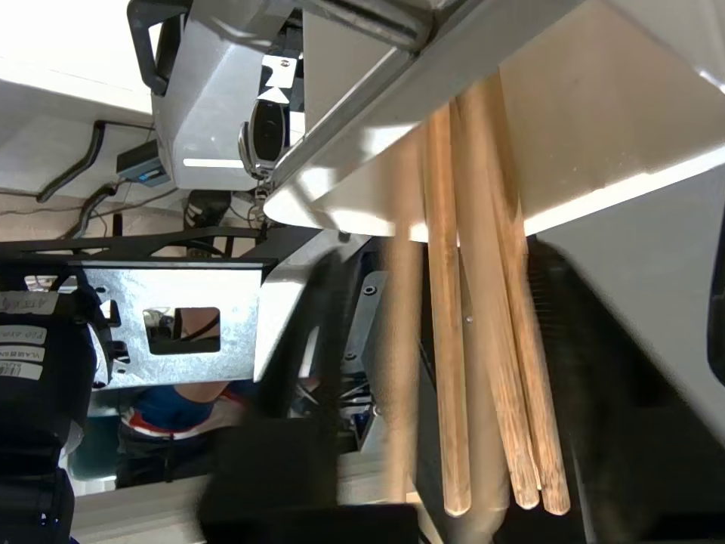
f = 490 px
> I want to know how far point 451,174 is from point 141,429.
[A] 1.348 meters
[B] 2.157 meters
[A] 1.348 meters
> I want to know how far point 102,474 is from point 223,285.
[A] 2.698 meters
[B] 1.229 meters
[B] 1.229 meters
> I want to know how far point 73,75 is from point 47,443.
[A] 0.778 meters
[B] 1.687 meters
[A] 0.778 meters
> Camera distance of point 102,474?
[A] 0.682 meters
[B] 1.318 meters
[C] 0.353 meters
[B] 1.318 meters
